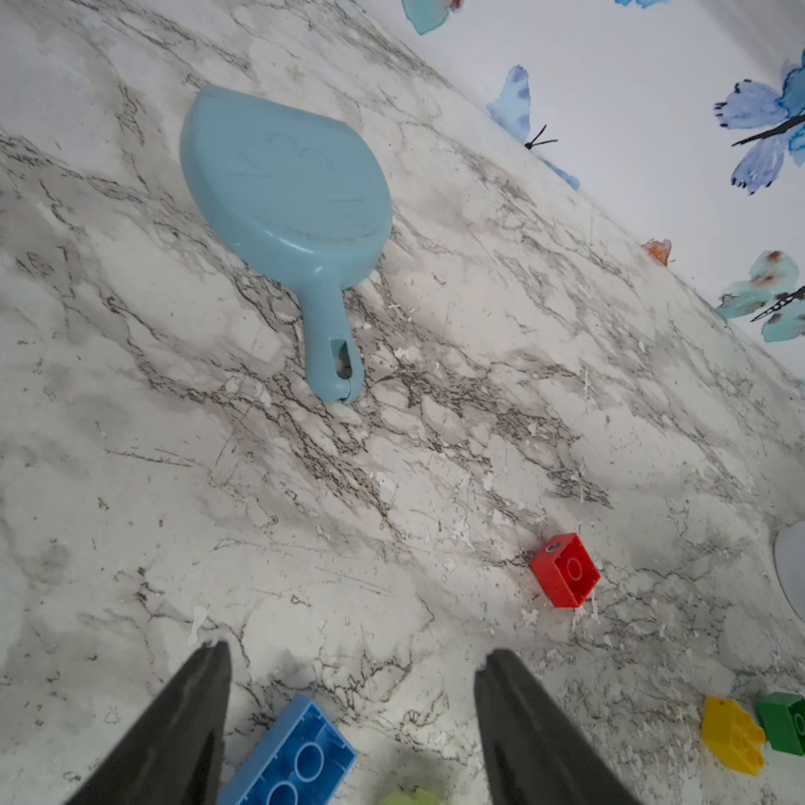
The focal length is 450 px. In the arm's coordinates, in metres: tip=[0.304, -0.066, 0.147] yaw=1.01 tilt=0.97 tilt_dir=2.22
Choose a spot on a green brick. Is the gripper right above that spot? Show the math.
Green brick: pixel (786, 722)
Where the gripper would land: (215, 642)
Gap right in the image: about 0.423 m
Gap up in the image: about -0.058 m
Image right, in the arm's axes = (cos(yaw), sin(yaw)) = (cos(1.01), sin(1.01)) = (0.532, 0.847)
Image up, in the arm's axes = (-sin(yaw), cos(yaw)) = (-0.847, 0.532)
Move = gap right * image right + gap up * image up = 0.423 * (0.532, 0.847) + (-0.058) * (-0.847, 0.532) = (0.274, 0.327) m
Goal = tip + move = (0.304, -0.066) + (0.274, 0.327) = (0.578, 0.261) m
Distance to move = sqrt(0.274^2 + 0.327^2) = 0.427 m
Lined up (within 0.02 m)? 0.427 >= 0.02, so no
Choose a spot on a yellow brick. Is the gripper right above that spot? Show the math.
Yellow brick: pixel (733, 736)
Where the gripper would land: (215, 642)
Gap right in the image: about 0.352 m
Gap up in the image: about -0.060 m
Image right, in the arm's axes = (cos(yaw), sin(yaw)) = (cos(1.01), sin(1.01)) = (0.532, 0.847)
Image up, in the arm's axes = (-sin(yaw), cos(yaw)) = (-0.847, 0.532)
Move = gap right * image right + gap up * image up = 0.352 * (0.532, 0.847) + (-0.060) * (-0.847, 0.532) = (0.238, 0.266) m
Goal = tip + move = (0.304, -0.066) + (0.238, 0.266) = (0.542, 0.200) m
Distance to move = sqrt(0.238^2 + 0.266^2) = 0.357 m
Lined up (within 0.02 m)? 0.357 >= 0.02, so no
